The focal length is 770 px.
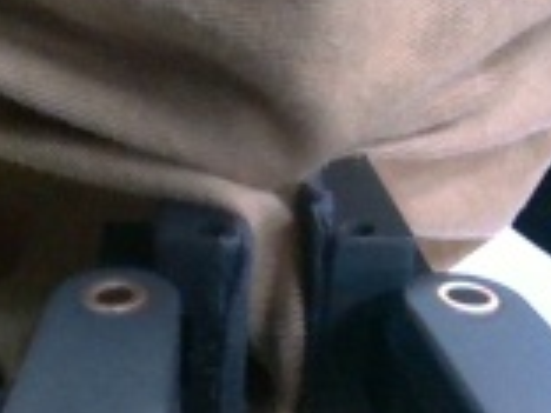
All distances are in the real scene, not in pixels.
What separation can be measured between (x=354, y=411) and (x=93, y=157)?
4.5cm

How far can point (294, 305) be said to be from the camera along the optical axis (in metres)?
0.099

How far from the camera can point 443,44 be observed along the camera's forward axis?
9.9 cm

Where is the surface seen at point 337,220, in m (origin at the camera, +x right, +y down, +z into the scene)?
(0.007, 0.002, 0.091)

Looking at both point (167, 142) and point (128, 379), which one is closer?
point (128, 379)

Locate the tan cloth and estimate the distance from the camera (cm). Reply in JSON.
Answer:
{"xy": [153, 61], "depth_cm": 9.0}

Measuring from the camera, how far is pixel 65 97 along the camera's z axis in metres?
0.089

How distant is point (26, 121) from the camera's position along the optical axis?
0.093 m

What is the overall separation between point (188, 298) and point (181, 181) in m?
0.015

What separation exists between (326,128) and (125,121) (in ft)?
0.080

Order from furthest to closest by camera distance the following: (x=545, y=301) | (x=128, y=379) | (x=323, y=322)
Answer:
(x=545, y=301)
(x=323, y=322)
(x=128, y=379)

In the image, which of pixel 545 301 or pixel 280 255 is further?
pixel 545 301

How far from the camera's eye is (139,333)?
7.5 centimetres

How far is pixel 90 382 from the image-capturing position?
6.7 centimetres

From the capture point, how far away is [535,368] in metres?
0.072

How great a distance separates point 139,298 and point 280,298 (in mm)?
23

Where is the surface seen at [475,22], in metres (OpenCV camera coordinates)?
(0.024, -0.022, 0.099)

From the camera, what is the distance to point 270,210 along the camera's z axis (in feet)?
0.325
